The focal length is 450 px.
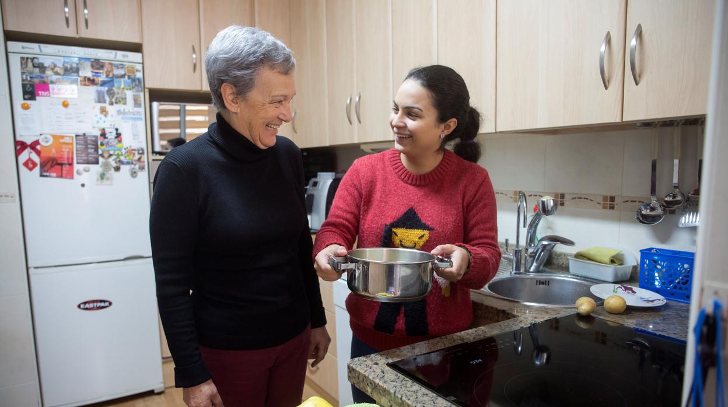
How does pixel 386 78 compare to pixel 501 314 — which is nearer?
pixel 501 314

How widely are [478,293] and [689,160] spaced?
0.73m

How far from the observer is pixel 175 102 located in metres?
2.70

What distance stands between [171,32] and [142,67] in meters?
0.25

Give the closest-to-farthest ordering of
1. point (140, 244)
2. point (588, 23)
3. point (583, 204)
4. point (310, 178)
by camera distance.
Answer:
point (588, 23) → point (583, 204) → point (140, 244) → point (310, 178)

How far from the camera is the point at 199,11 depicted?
8.06 feet

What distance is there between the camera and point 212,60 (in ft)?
3.29

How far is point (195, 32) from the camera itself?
245 centimetres

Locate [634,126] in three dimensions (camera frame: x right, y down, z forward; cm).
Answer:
(83, -24, 138)

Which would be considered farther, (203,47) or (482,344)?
(203,47)

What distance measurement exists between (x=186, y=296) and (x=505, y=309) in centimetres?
81

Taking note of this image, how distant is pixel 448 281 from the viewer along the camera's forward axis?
106cm

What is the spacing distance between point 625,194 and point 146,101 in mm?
2225

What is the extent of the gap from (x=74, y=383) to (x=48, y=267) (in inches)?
23.3

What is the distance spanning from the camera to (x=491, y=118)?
149 cm

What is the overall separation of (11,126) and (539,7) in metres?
2.25

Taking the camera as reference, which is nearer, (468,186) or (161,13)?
(468,186)

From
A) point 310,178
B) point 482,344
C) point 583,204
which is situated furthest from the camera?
point 310,178

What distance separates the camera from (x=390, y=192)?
110cm

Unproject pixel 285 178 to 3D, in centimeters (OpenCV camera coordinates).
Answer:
(-20, -7, 116)

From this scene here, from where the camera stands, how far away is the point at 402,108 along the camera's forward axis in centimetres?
107

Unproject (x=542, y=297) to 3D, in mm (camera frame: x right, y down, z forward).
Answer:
(633, 332, 1597)

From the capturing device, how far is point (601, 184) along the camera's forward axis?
5.04ft
